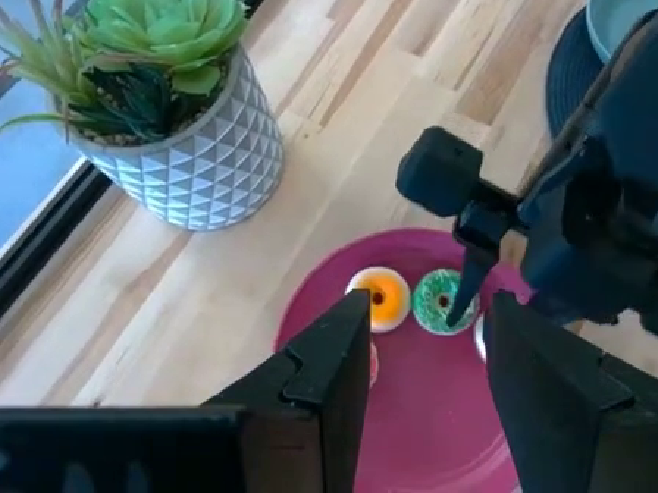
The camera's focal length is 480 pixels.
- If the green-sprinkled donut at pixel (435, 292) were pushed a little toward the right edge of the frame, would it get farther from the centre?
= yes
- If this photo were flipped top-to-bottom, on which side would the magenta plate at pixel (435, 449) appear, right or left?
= right
